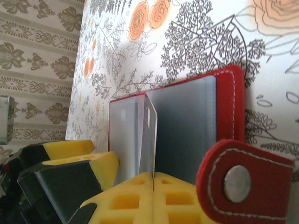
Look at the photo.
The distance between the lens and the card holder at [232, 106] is 8.1 cm.
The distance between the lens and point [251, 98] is 8.2 cm.
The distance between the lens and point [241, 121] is 7.8 cm.
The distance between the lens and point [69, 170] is 13.3 cm.
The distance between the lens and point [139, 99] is 14.7 cm.
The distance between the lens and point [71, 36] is 53.5 cm.
